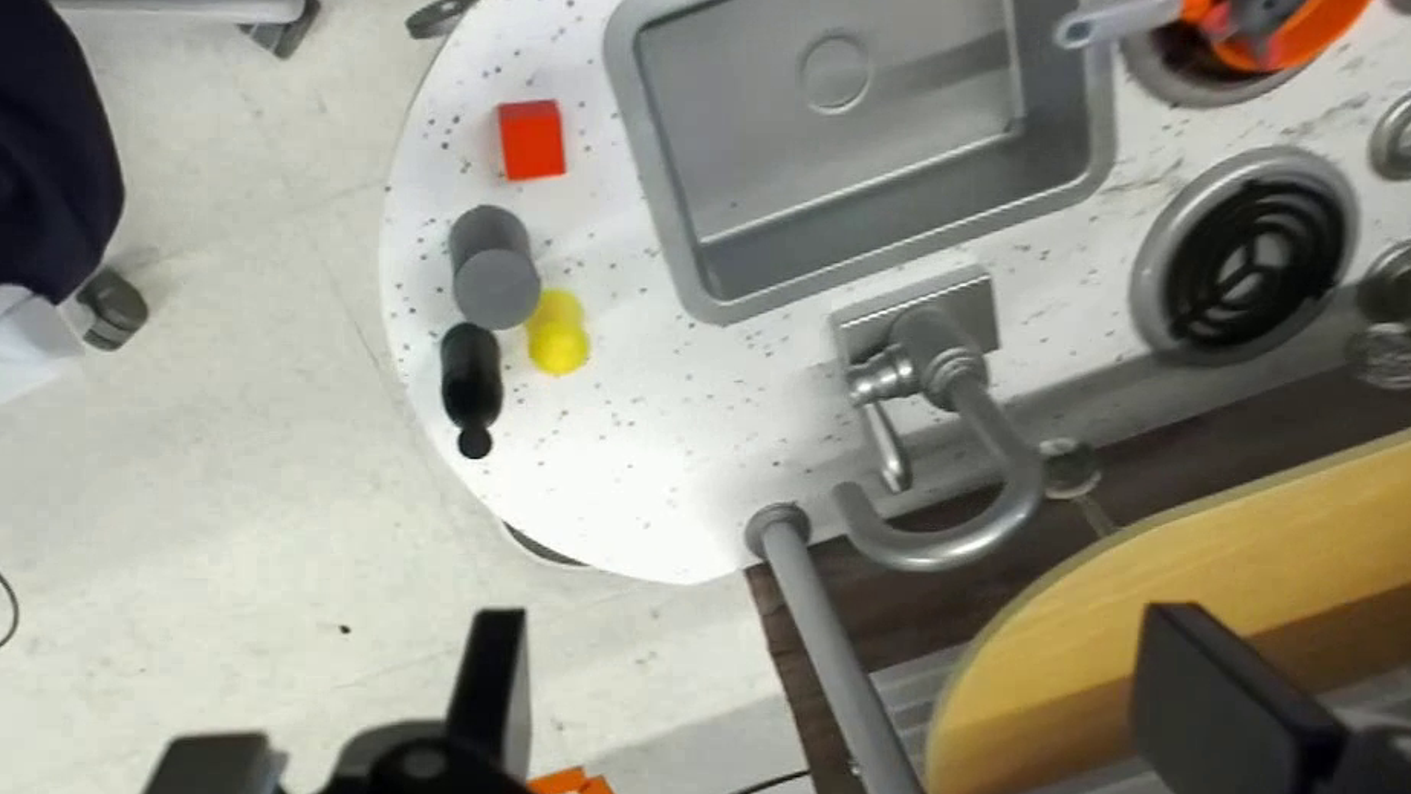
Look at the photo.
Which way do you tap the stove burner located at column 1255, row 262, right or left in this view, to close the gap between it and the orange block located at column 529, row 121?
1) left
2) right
1
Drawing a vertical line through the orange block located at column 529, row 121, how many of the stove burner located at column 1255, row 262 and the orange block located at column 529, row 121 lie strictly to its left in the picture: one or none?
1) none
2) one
1
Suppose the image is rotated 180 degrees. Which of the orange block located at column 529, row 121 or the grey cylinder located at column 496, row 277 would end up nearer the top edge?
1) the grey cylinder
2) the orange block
1
